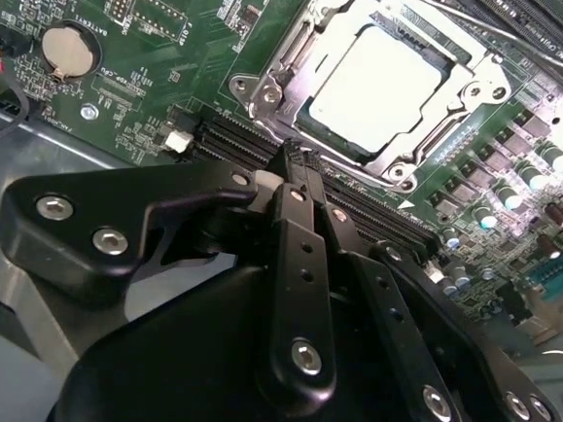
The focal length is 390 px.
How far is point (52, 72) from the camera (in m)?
0.16
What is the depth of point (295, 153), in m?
0.15
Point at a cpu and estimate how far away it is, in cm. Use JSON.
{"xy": [375, 84], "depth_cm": 15.3}
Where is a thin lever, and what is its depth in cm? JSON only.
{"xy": [469, 17], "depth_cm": 14.3}
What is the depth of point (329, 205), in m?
0.13
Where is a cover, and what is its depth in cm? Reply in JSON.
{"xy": [415, 158], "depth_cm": 17.5}
